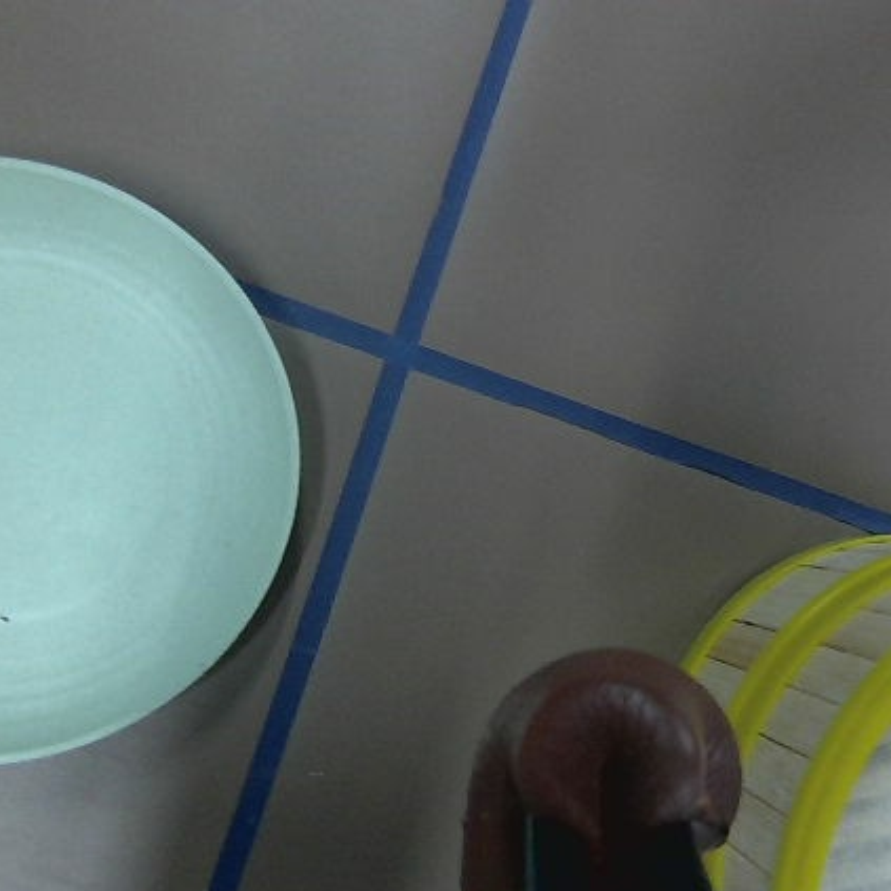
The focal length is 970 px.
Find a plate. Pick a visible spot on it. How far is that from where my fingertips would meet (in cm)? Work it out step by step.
Where the fingertips would meet: pixel (603, 858), depth ≈ 16.0 cm
Plate: pixel (74, 420), depth ≈ 34.2 cm
Ahead = object depth − fingertip depth = 34.2 − 16.0 = 18.2 cm
Right of the fingertips ≈ -17.2 cm
Down from the fingertips ≈ -8.8 cm
Straight-line distance = √(ahead² + right² + down²) = √(18.2² + (-17.2)² + (-8.8)²) = 26.5 cm
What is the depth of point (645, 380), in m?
0.392
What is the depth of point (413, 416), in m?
0.371
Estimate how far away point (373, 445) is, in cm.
36.7
